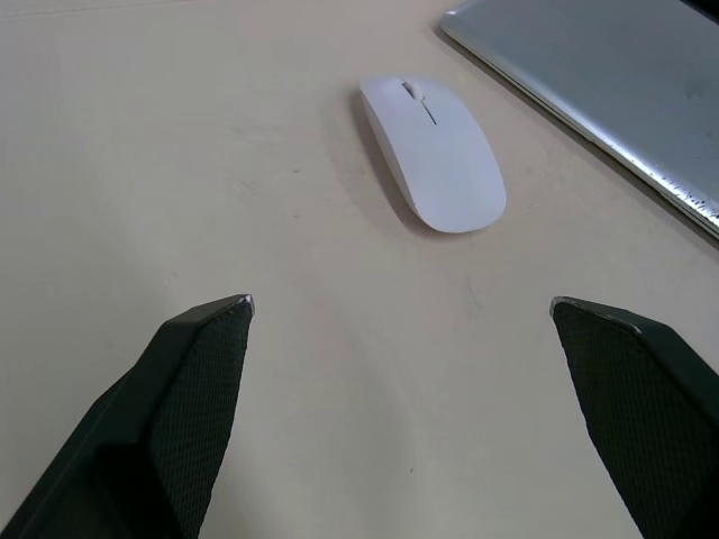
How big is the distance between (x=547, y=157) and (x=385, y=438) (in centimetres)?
19.3

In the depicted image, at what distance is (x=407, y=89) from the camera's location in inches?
9.52

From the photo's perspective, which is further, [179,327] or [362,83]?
[362,83]

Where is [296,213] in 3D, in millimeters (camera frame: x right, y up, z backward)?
(-30, 25, -206)

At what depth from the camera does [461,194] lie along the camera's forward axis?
22.2cm

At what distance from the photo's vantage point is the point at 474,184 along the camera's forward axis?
0.226 meters

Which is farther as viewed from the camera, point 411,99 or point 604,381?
point 411,99

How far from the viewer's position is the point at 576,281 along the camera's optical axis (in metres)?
0.210

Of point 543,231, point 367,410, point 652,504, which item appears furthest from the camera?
point 543,231

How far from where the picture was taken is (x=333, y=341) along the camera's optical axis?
17.1 cm

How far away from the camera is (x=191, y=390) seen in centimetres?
6.7

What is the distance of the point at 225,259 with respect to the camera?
0.607ft

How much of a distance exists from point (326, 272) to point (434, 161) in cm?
8.6

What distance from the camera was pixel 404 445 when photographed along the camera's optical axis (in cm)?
15.2

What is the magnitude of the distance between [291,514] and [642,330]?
100mm

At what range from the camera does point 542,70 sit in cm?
29.1

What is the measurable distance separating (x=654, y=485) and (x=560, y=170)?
221 millimetres

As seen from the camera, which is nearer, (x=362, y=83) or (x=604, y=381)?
(x=604, y=381)

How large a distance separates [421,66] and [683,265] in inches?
7.69

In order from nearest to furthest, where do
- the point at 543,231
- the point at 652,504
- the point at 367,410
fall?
1. the point at 652,504
2. the point at 367,410
3. the point at 543,231

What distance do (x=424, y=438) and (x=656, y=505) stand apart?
0.094 metres

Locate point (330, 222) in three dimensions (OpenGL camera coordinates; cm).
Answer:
(-1.3, 2.1, -20.7)

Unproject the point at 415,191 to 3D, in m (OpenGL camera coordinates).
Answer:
(0.027, 0.037, -0.213)
